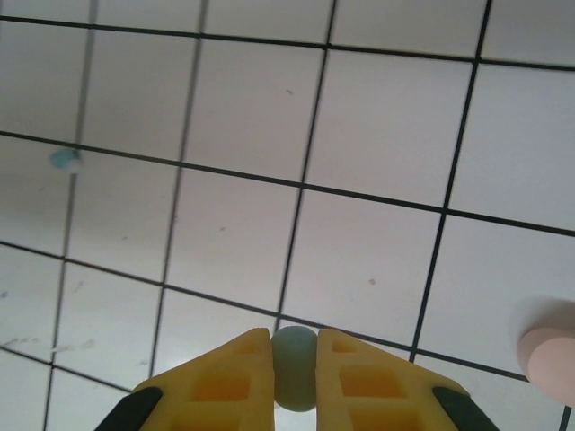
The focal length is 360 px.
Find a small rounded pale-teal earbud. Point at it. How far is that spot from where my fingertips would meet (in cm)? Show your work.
Where the fingertips would meet: pixel (295, 350), depth ≈ 9.3 cm
Small rounded pale-teal earbud: pixel (294, 373), depth ≈ 8.3 cm
Forward = object depth − fingertip depth = 8.3 − 9.3 = -1.0 cm
Right of the fingertips ≈ 0.0 cm
Down from the fingertips ≈ 0.2 cm
Straight-line distance = √(forward² + right² + down²) = √((-1.0)² + 0.0² + 0.2²) = 1.0 cm
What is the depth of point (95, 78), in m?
0.295
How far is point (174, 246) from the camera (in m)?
0.287
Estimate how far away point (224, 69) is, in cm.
26.9
